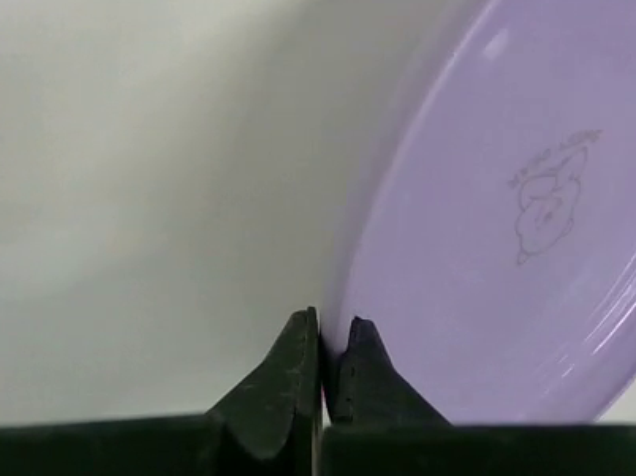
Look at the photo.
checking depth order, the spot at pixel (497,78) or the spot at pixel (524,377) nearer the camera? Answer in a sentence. The spot at pixel (497,78) is nearer.
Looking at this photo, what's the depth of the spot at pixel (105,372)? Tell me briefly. Close to 0.239 meters.
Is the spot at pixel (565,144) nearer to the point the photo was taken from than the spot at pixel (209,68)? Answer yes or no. yes
